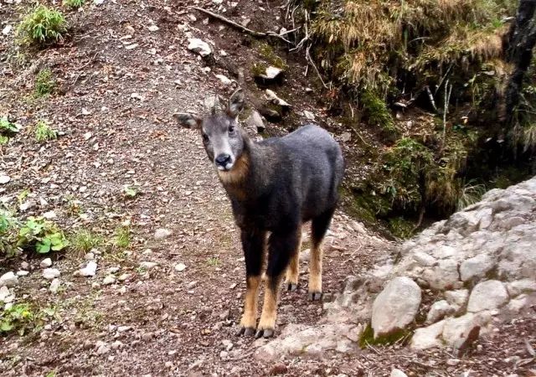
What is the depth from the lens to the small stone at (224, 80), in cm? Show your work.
Edge pixels: (216, 74), (230, 84)
Physical size across the line of sight ≈ 27.5 cm
Size in the image = √((230 - 216)² + (84 - 74)²) = 17 px
Focal length ≈ 580 px
Distance = focal length · physical size / size in the image = 580 · 27.5 / 17 = 938.2 cm
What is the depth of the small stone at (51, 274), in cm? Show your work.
Edge pixels: (42, 274), (60, 274)
Physical size across the line of sight ≈ 19.2 cm
Size in the image = 60 - 42 = 18 px
Distance = focal length · physical size / size in the image = 580 · 19.2 / 18 = 618.7 cm
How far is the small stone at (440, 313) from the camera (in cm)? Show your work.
Edge pixels: (425, 321), (455, 307)
Physical size across the line of sight ≈ 22.6 cm
Size in the image = √((455 - 425)² + (321 - 307)²) = 33 px
Distance = focal length · physical size / size in the image = 580 · 22.6 / 33 = 397.2 cm
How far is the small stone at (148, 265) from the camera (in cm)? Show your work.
Edge pixels: (139, 264), (156, 265)
Physical size across the line of sight ≈ 17.9 cm
Size in the image = √((156 - 139)² + (265 - 264)²) = 17 px
Distance = focal length · physical size / size in the image = 580 · 17.9 / 17 = 610.7 cm
